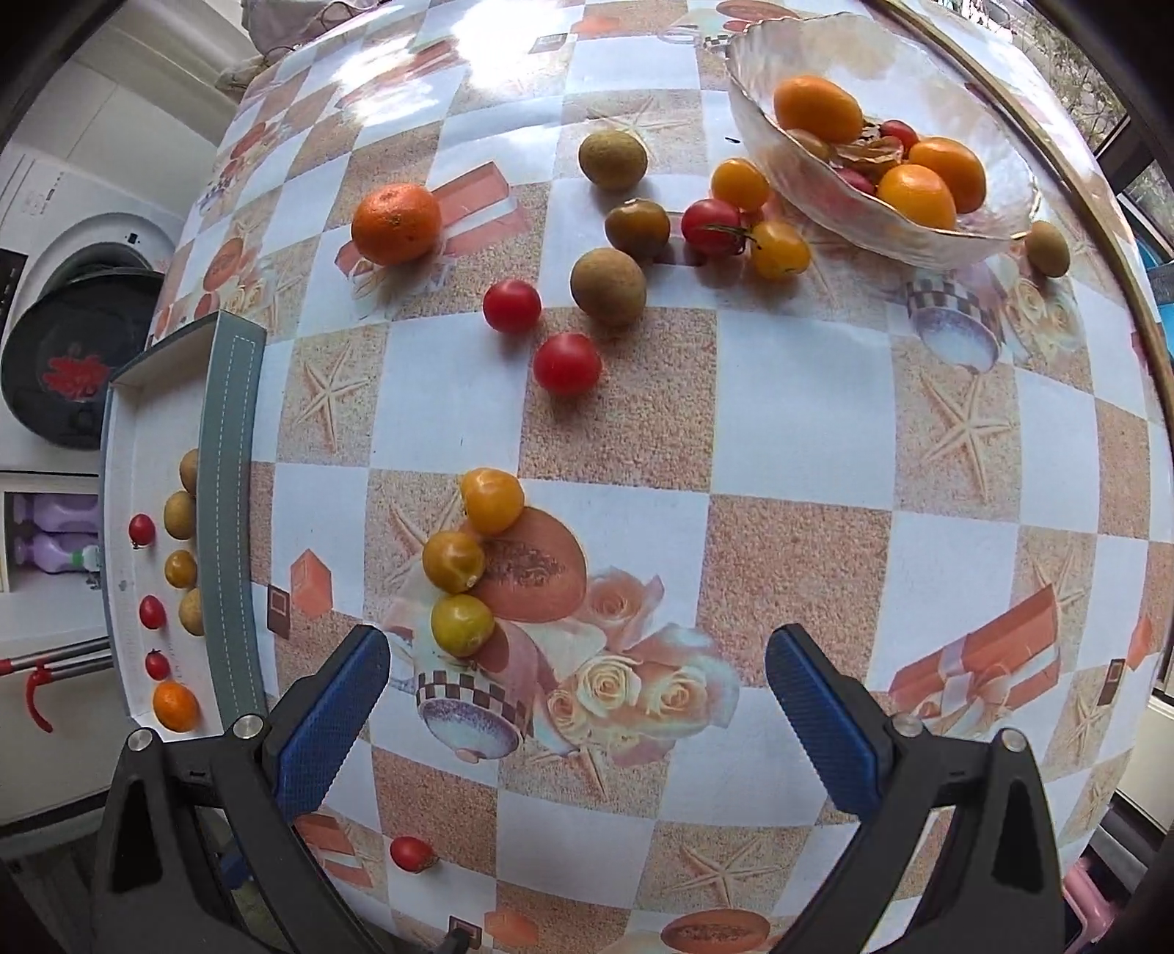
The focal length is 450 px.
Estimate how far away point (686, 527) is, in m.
0.143
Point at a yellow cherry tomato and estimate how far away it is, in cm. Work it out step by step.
Position in the image: (491, 494)
Endpoints: (485, 467), (502, 531)
Span in pixels = sqrt((502 - 485)^2 + (531 - 467)^2) = 66 px
Actual span: about 2.1 cm
Distance = focal length * actual span / span in pixels = 450 * 2.1 / 66 = 14.3 cm
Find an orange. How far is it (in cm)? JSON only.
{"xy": [397, 220], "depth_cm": 14.1}
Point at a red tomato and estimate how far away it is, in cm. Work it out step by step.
Position in the image: (569, 365)
Endpoints: (536, 380), (597, 350)
Span in pixels = sqrt((597 - 536)^2 + (380 - 350)^2) = 68 px
Actual span: about 2.2 cm
Distance = focal length * actual span / span in pixels = 450 * 2.2 / 68 = 14.6 cm
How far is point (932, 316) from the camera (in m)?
0.120
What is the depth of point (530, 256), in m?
0.157
